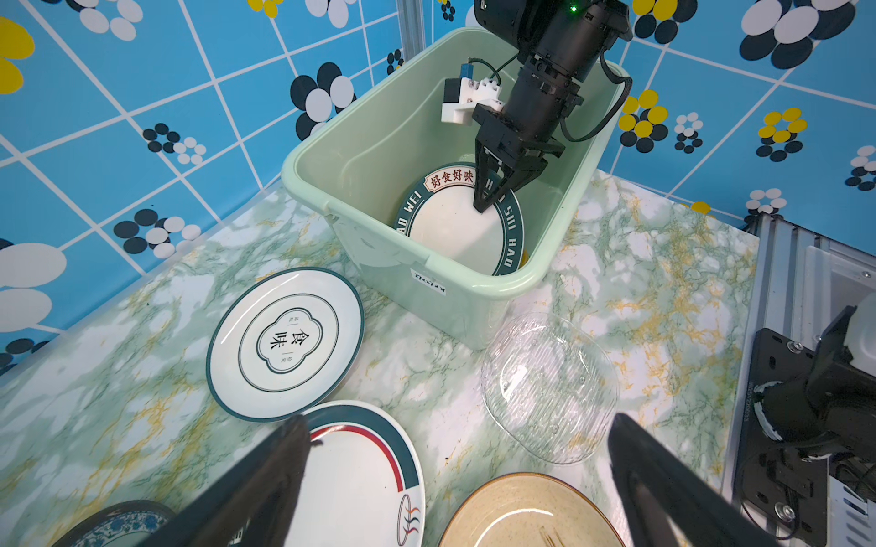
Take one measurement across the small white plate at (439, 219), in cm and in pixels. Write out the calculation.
Real size ≈ 15.7 cm
Edges: (413, 186), (523, 243)
Size in pixels = √((523 - 413)² + (243 - 186)²) = 124 px
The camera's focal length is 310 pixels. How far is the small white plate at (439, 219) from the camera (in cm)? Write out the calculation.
Distance = focal length · real size / size in pixels = 310 · 15.7 / 124 = 39.2 cm
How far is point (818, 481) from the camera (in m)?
0.299
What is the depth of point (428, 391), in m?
0.356
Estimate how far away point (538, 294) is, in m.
0.423
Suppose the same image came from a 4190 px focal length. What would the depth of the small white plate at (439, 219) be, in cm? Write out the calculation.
Distance = focal length · real size / size in pixels = 4190 · 15.7 / 124 = 530.5 cm
